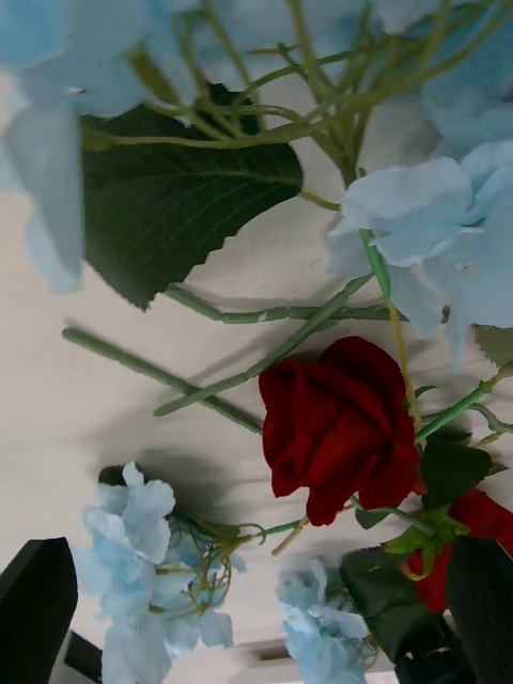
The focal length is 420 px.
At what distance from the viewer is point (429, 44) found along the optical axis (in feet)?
0.455

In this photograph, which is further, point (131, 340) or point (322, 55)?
point (131, 340)

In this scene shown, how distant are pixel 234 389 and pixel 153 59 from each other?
0.162 meters

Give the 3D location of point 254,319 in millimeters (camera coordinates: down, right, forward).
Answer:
(-12, 2, 210)

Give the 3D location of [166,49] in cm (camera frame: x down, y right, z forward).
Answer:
(-9.7, -2.8, 13.7)

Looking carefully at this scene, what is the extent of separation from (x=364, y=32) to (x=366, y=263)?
8.7 cm

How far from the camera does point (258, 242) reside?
7.34 inches

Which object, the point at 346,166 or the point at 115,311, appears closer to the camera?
the point at 346,166

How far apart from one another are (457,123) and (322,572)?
37.4 centimetres

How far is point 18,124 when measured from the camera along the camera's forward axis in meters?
0.149

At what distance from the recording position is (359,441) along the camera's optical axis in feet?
0.623

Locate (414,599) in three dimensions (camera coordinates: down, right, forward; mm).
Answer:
(210, 134, 342)

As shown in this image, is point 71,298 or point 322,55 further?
point 71,298

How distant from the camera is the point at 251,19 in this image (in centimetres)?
13.4

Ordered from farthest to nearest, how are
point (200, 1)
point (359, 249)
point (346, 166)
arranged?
point (359, 249), point (346, 166), point (200, 1)

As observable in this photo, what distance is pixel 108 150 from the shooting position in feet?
0.506

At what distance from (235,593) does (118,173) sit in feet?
1.352

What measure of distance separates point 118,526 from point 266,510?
0.426 feet

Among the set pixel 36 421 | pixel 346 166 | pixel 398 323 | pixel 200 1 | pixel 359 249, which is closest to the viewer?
pixel 200 1

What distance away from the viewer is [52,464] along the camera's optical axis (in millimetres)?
283

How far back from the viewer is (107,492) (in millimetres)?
268

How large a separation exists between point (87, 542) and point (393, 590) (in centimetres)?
26.0

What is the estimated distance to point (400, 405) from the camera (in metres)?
0.196
